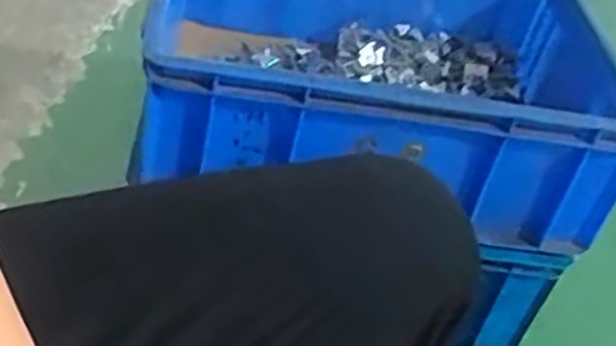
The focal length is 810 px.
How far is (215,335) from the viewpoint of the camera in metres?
0.544

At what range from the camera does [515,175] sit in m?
0.674

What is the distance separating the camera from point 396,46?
89.1 centimetres

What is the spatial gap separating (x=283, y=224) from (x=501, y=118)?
0.213 metres

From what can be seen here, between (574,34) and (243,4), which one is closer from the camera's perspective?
(574,34)

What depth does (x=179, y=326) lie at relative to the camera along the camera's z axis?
1.818 feet

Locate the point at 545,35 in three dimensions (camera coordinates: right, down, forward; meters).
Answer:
(0.250, -0.145, 0.848)

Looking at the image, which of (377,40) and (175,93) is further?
(377,40)

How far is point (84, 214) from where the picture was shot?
56.6cm

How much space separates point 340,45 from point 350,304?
46.9 centimetres

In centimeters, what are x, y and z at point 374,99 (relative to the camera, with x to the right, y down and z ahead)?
(5.0, -5.6, 60.8)

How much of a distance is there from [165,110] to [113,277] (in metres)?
0.135

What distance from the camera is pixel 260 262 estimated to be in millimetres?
514

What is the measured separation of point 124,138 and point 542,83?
107.7cm

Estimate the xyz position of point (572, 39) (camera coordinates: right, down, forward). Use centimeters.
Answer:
(26.2, -13.3, 79.9)

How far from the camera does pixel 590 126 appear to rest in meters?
0.632

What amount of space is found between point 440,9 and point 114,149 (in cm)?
102.3

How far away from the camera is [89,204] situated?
0.565 m

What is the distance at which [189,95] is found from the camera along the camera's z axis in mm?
607

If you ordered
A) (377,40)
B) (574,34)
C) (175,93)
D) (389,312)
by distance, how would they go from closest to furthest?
(389,312)
(175,93)
(574,34)
(377,40)

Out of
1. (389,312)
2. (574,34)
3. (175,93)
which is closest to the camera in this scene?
(389,312)

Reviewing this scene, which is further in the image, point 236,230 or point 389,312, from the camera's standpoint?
point 236,230

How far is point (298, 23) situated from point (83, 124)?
0.984 m
